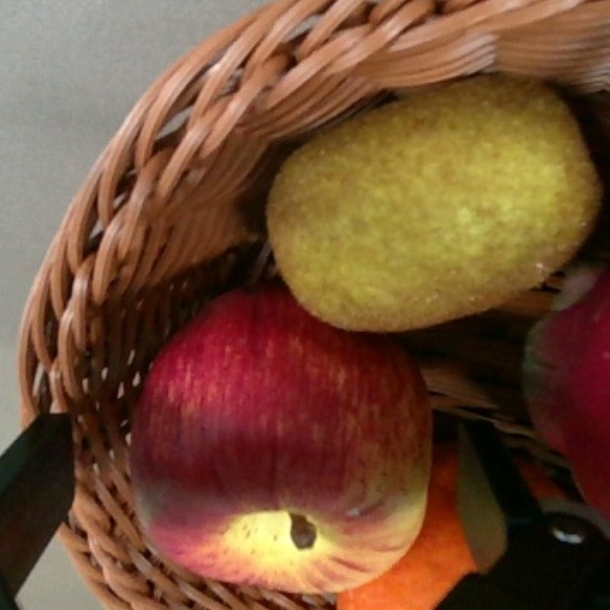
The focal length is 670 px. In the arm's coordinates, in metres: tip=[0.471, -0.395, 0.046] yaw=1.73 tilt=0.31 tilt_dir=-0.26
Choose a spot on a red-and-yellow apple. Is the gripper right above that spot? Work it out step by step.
Red-and-yellow apple: at (279, 433)
Where the gripper would land: (266, 458)
Offset right in the picture: about 0.007 m
Offset up in the picture: about 0.025 m
Picture right, in the arm's axes = (cos(yaw), sin(yaw)) = (cos(1.73), sin(1.73)) = (-0.159, 0.987)
Picture up, in the arm's axes = (-sin(yaw), cos(yaw)) = (-0.987, -0.159)
Move = offset right * picture right + offset up * picture up = 0.007 * (-0.159, 0.987) + 0.025 * (-0.987, -0.159) = (-0.026, 0.003) m
Goal = tip + move = (0.471, -0.395) + (-0.026, 0.003) = (0.445, -0.392) m
Length of the move = sqrt((-0.026)^2 + 0.003^2) = 0.026 m
Lined up (within 0.02 m)? 0.026 >= 0.02, so no
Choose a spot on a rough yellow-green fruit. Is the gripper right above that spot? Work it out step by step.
Rough yellow-green fruit: at (432, 200)
Where the gripper would land: (266, 458)
Offset right in the picture: about 0.035 m
Offset up in the picture: about 0.075 m
Picture right, in the arm's axes = (cos(yaw), sin(yaw)) = (cos(1.73), sin(1.73)) = (-0.159, 0.987)
Picture up, in the arm's axes = (-sin(yaw), cos(yaw)) = (-0.987, -0.159)
Move = offset right * picture right + offset up * picture up = 0.035 * (-0.159, 0.987) + 0.075 * (-0.987, -0.159) = (-0.080, 0.023) m
Goal = tip + move = (0.471, -0.395) + (-0.080, 0.023) = (0.391, -0.372) m
Length of the move = sqrt((-0.080)^2 + 0.023^2) = 0.083 m
Lined up (within 0.02 m)? 0.083 >= 0.02, so no
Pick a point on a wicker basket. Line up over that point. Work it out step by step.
Wicker basket: at (201, 129)
Where the gripper would land: (266, 458)
Offset right in the picture: about -0.005 m
Offset up in the picture: about 0.087 m
Picture right, in the arm's axes = (cos(yaw), sin(yaw)) = (cos(1.73), sin(1.73)) = (-0.159, 0.987)
Picture up, in the arm's axes = (-sin(yaw), cos(yaw)) = (-0.987, -0.159)
Move = offset right * picture right + offset up * picture up = -0.005 * (-0.159, 0.987) + 0.087 * (-0.987, -0.159) = (-0.085, -0.019) m
Goal = tip + move = (0.471, -0.395) + (-0.085, -0.019) = (0.386, -0.414) m
Length of the move = sqrt((-0.085)^2 + (-0.019)^2) = 0.087 m
Already lined up (within 0.02 m)? 0.087 >= 0.02, so no
